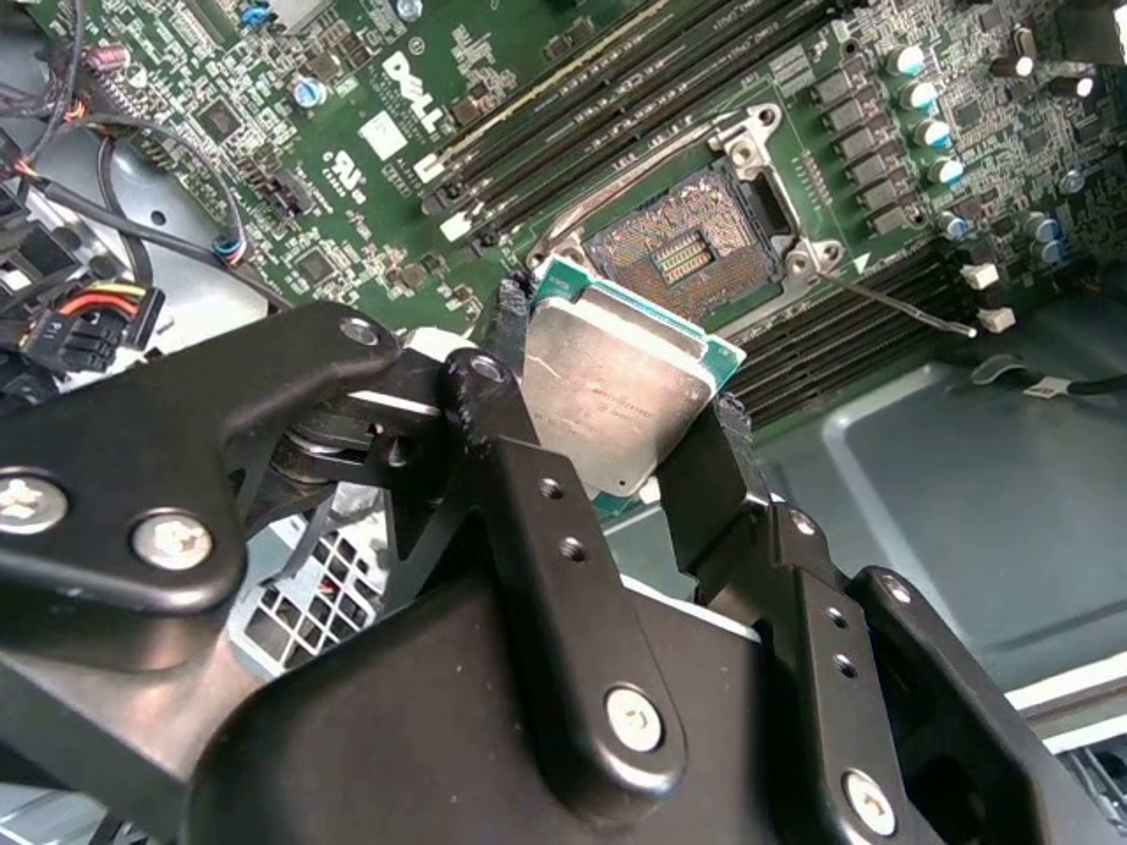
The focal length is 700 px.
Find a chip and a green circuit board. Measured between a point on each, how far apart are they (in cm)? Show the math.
Chip: at (220, 122), depth ~ 24.3 cm
Green circuit board: at (425, 92), depth ~ 23.7 cm
Gap across the image ~ 7.4 cm
Depth gap = 24.3 - 23.7 = 0.6 cm
Distance = sqrt(gap across the image**2 + depth gap**2) = sqrt(7.4**2 + 0.6**2) = 7.4 cm
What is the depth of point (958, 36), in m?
0.223
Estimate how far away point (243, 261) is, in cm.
26.6
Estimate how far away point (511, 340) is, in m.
0.133
